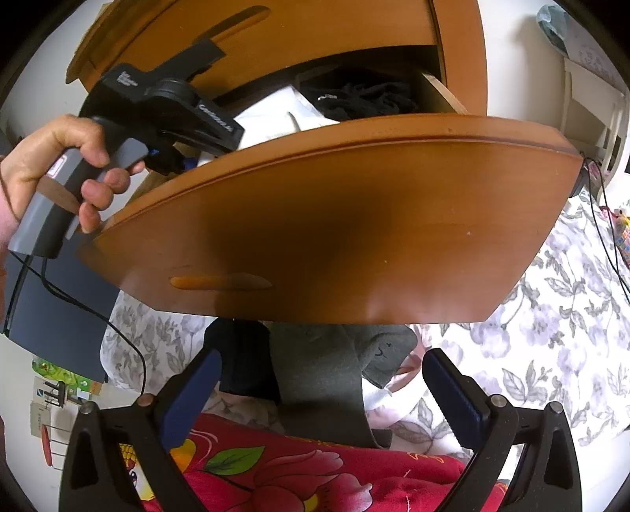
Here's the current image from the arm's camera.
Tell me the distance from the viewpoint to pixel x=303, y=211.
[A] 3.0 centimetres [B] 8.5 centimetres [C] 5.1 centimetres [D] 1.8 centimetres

B

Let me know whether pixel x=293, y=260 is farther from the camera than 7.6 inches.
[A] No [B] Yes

A

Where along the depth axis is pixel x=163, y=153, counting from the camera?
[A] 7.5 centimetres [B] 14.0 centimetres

B

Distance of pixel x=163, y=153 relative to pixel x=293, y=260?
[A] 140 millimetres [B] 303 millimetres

A

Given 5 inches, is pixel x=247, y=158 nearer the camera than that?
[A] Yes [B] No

A

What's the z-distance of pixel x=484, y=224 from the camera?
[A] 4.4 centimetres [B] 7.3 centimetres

B

